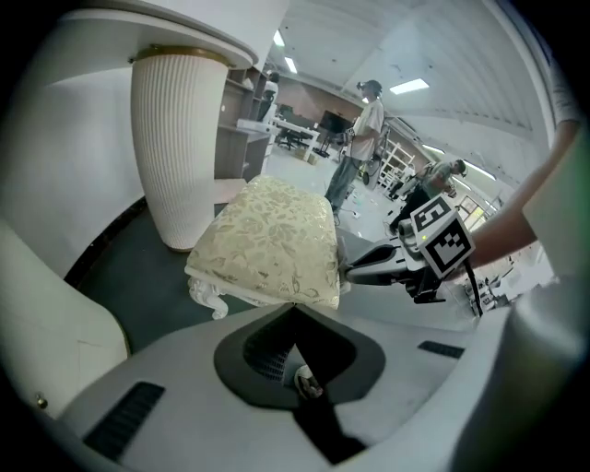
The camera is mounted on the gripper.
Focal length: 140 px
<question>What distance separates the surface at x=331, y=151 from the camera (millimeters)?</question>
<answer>The surface at x=331, y=151 is at a depth of 4926 mm.</answer>
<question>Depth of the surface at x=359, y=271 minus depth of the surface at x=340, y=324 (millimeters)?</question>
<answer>From the viewpoint, the surface at x=359, y=271 is farther than the surface at x=340, y=324 by approximately 140 mm.</answer>
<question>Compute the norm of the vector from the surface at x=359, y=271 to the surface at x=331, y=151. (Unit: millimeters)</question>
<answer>Measured in 3D, the distance from the surface at x=359, y=271 to the surface at x=331, y=151 is 5968 mm.</answer>
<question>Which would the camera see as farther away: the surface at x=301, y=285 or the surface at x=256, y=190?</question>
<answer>Comparing the surface at x=256, y=190 and the surface at x=301, y=285, the more distant object is the surface at x=256, y=190.</answer>
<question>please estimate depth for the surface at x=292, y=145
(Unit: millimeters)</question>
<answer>The surface at x=292, y=145 lies at roughly 3972 mm from the camera.</answer>
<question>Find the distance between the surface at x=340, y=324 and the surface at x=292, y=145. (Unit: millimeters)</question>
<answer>The distance of the surface at x=340, y=324 from the surface at x=292, y=145 is about 4869 mm.</answer>
